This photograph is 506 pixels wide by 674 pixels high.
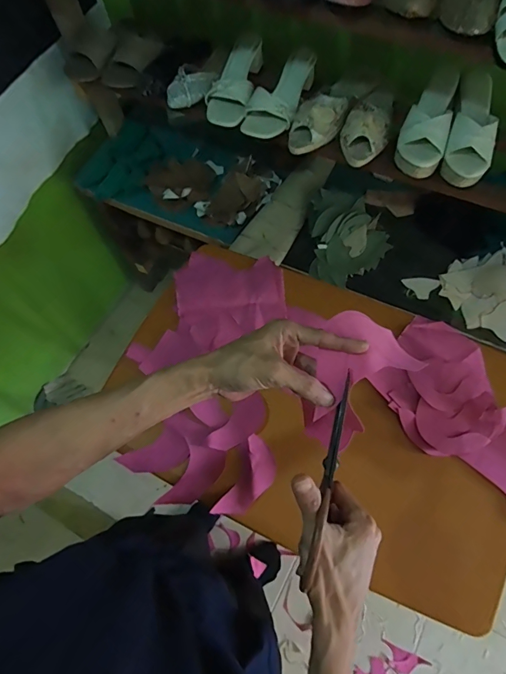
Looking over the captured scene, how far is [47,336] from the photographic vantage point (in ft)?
4.496

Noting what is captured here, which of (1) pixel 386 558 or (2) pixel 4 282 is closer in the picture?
(1) pixel 386 558

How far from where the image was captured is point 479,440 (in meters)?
0.706

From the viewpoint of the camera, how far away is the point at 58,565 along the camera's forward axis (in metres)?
0.315

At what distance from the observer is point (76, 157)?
3.839ft

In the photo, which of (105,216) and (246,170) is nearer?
(246,170)

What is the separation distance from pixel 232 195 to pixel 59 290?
2.211ft

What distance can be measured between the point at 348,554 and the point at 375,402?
0.416 metres

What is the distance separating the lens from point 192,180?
3.577ft

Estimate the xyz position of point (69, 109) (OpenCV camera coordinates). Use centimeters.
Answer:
(-48.7, -60.4, 108.4)

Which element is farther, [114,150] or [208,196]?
[114,150]

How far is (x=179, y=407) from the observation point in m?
0.414

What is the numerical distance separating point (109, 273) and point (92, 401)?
46.55 inches

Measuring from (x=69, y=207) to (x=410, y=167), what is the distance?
0.961 meters

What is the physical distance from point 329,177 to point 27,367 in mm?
1114

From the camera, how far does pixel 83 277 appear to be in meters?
1.380

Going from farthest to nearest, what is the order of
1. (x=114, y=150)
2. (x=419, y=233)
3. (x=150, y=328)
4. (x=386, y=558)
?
1. (x=114, y=150)
2. (x=419, y=233)
3. (x=150, y=328)
4. (x=386, y=558)

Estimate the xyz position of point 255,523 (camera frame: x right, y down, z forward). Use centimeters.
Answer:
(0.4, 28.8, 63.2)

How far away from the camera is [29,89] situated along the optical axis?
972mm

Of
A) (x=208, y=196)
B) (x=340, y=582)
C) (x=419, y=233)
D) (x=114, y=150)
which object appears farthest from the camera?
(x=114, y=150)

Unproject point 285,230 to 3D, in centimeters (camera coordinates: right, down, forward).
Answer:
(7.6, -24.9, 95.3)

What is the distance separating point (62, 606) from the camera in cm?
28.4

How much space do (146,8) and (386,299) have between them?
94.4cm
